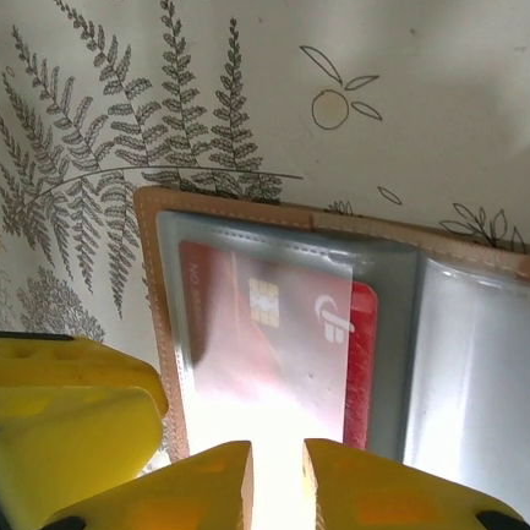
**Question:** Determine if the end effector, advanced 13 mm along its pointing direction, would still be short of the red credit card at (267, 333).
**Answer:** yes

